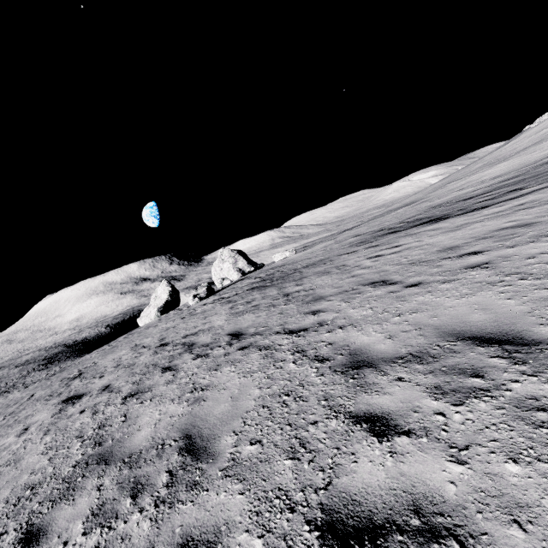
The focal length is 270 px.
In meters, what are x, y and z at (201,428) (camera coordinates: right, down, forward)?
(-1.04, 2.23, 3.95)

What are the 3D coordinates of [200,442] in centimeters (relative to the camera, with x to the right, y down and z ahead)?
(-98, 225, 366)

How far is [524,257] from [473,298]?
1922 millimetres

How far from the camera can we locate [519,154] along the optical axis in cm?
2609

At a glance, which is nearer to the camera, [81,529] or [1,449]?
[81,529]

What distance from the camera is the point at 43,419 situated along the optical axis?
24.0 ft

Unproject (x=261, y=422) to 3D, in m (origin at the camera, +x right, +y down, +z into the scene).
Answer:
(-0.16, 1.94, 3.58)

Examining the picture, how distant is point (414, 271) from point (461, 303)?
261 cm

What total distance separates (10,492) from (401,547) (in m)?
5.72

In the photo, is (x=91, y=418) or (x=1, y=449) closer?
(x=91, y=418)

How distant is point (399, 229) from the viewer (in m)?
15.5

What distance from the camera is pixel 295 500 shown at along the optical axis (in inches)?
94.7

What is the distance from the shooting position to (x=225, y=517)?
2.49 m

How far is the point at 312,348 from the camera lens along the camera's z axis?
5.09m

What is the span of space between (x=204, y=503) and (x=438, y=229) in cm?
1173

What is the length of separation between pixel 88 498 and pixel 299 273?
11643mm

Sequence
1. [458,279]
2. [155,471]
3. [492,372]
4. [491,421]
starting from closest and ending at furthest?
1. [491,421]
2. [492,372]
3. [155,471]
4. [458,279]

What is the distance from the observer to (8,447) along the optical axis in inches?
246

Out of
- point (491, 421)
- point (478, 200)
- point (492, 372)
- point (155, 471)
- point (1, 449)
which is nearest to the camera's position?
point (491, 421)

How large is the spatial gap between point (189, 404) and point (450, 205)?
57.9ft

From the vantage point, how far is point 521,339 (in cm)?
330

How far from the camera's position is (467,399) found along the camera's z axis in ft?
9.06

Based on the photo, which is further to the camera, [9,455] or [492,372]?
[9,455]
